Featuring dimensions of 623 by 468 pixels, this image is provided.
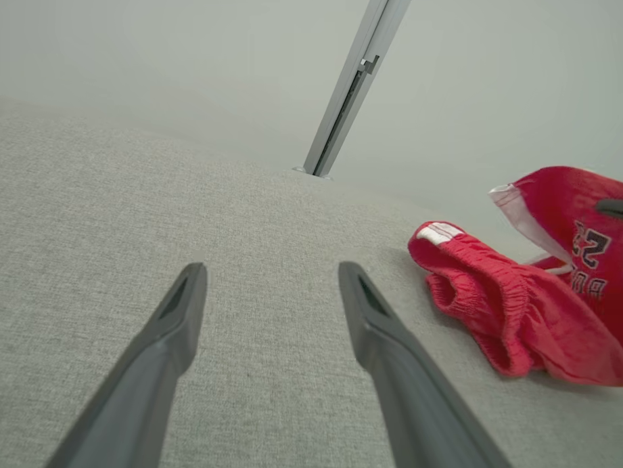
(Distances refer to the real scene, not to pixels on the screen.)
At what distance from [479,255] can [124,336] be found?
0.826 feet

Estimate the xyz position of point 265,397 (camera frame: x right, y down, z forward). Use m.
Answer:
(-0.024, 0.084, 0.165)

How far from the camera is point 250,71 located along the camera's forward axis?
26.05 inches

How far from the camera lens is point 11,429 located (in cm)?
11.2

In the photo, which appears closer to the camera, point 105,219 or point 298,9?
point 105,219

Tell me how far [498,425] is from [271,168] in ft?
1.087

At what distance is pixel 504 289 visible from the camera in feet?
0.796

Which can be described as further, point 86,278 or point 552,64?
point 552,64

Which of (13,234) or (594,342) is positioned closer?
(13,234)

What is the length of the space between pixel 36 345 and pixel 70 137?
238 millimetres

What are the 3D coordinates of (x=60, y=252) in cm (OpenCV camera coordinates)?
(-15.1, 1.1, 18.3)

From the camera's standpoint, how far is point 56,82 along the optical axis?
2.009 ft

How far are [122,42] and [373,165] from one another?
1.926 feet

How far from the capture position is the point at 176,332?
0.074 meters

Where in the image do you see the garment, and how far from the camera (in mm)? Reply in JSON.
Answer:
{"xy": [530, 308], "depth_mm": 249}

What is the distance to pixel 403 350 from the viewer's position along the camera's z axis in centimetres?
7.3

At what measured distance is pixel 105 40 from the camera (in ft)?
1.927

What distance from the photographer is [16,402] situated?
0.120m
